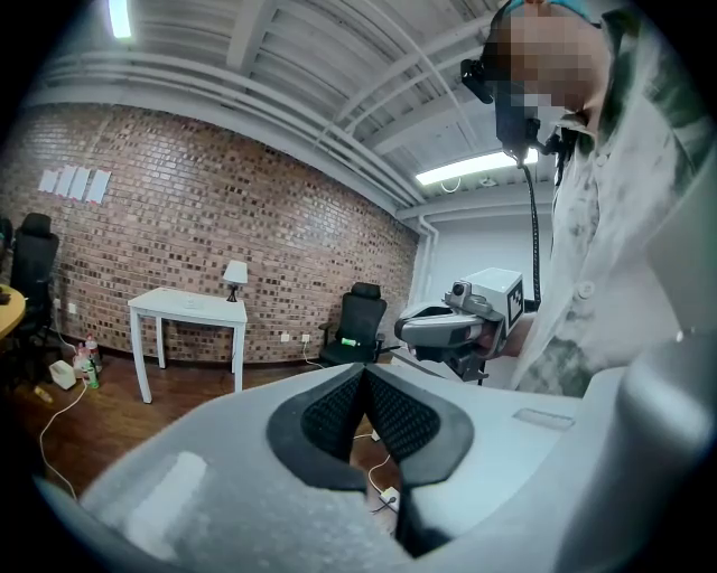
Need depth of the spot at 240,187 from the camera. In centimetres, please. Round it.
around 128 cm

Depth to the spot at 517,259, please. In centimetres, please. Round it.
around 182 cm

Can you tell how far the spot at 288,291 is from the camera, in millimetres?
around 1730 mm

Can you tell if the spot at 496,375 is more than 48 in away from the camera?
no

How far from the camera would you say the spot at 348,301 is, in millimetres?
around 1911 mm

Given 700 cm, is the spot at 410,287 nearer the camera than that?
yes

